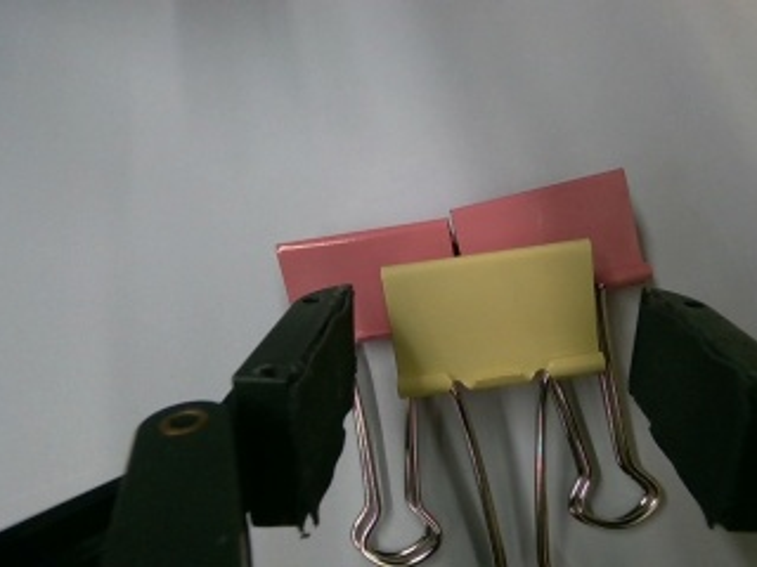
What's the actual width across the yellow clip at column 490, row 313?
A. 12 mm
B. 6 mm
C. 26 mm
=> C.
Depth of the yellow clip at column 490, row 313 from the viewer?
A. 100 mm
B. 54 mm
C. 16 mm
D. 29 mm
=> A.
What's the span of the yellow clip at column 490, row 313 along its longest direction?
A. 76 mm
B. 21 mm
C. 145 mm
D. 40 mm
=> D.
